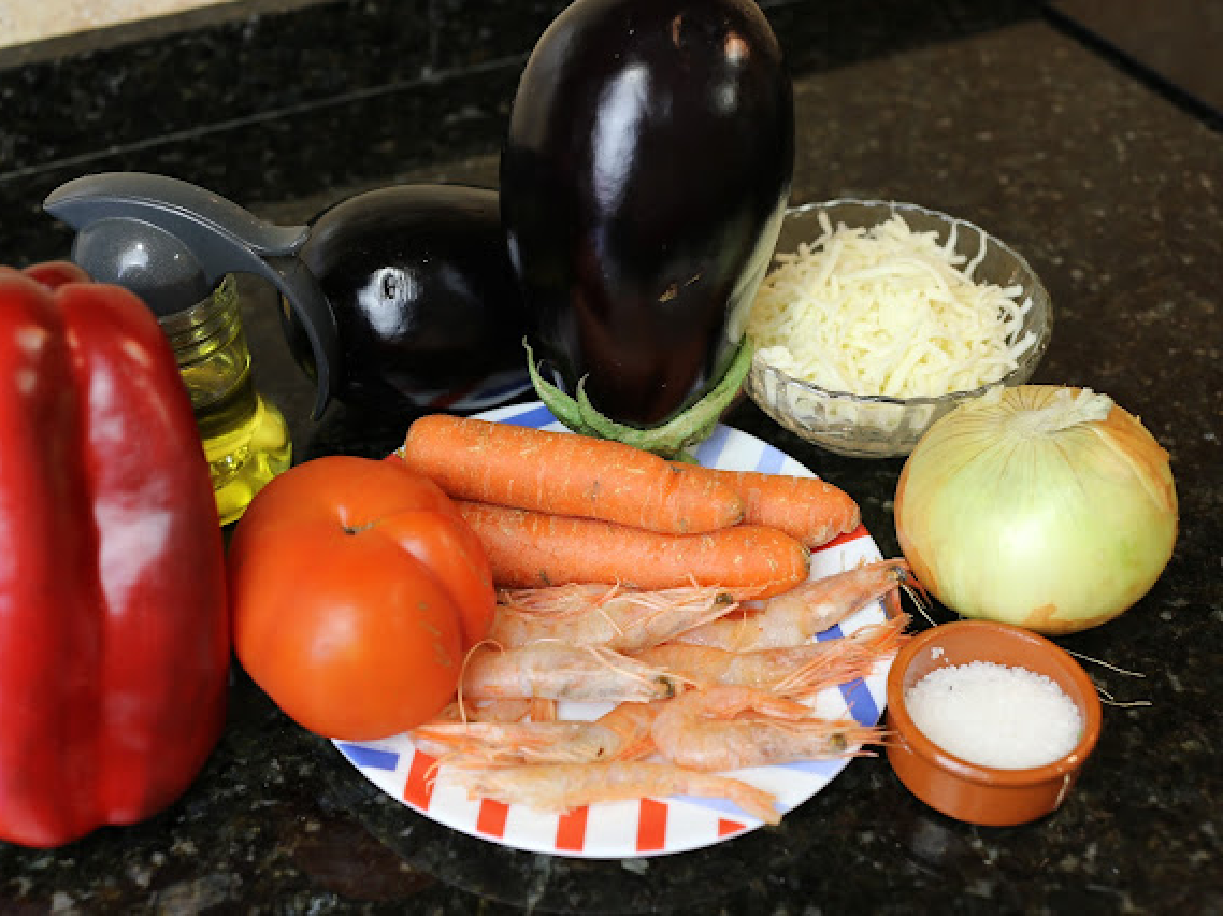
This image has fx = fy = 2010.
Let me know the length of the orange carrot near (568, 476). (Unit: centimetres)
Tip to tip, the orange carrot near (568, 476) measures about 10.6 cm.

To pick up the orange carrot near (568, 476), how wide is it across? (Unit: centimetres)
The width of the orange carrot near (568, 476) is 2.4 cm.

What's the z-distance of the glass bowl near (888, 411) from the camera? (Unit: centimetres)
The camera sees the glass bowl near (888, 411) at a depth of 64.1 cm.

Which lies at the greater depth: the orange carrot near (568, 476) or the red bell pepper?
Of the orange carrot near (568, 476) and the red bell pepper, the one farther from the camera is the orange carrot.

